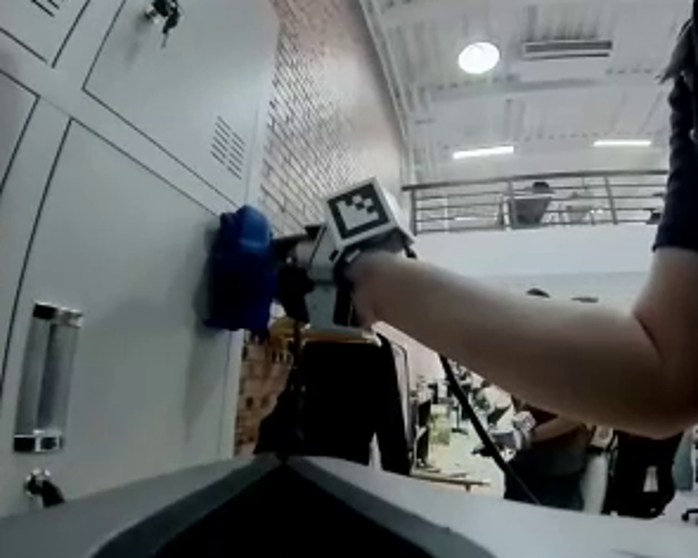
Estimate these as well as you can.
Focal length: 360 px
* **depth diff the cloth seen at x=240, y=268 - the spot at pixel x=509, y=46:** -3.47 m
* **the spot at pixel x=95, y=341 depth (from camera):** 0.23 m
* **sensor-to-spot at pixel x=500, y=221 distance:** 4.54 m
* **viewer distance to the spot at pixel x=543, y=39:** 3.72 m
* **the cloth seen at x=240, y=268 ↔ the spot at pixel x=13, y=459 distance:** 0.28 m
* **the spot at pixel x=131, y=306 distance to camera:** 0.27 m
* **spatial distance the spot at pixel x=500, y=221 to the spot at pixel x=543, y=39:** 2.31 m
